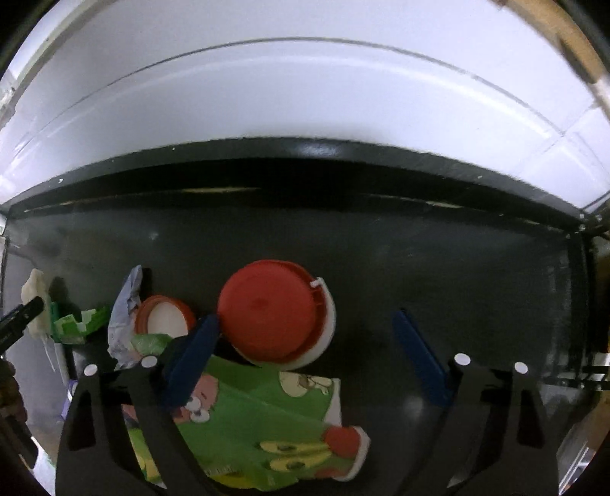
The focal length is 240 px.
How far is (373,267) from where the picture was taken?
0.540ft

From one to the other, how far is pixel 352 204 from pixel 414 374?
139 mm

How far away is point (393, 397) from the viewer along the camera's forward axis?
138mm

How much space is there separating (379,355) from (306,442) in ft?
0.272

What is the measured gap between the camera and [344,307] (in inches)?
6.18

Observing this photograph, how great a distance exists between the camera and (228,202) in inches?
6.99

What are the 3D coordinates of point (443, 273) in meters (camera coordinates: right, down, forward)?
(0.109, 0.019, 0.163)

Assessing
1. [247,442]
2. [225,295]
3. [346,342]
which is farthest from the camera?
[346,342]

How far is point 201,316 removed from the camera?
0.505 feet

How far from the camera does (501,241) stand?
0.560 feet

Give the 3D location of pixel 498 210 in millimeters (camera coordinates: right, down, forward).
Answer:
(180, -37, 163)

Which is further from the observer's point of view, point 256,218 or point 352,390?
point 256,218

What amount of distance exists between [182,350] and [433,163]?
18.5 cm

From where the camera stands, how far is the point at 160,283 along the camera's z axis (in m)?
0.160

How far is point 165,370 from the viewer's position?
0.214 ft

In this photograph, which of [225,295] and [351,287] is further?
[351,287]
